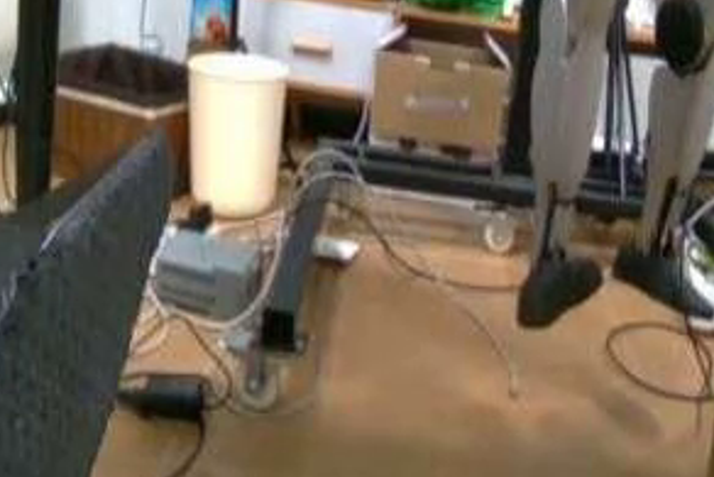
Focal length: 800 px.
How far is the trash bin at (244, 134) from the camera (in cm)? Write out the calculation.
Real size ≈ 21.4 cm
Edge pixels: (191, 134), (279, 134)
Size in pixels = 279 - 191 = 88 px
Distance = focal length * real size / size in pixels = 800 * 21.4 / 88 = 194.5 cm
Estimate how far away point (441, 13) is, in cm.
239.7
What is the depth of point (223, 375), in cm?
137.0
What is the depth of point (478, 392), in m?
1.449
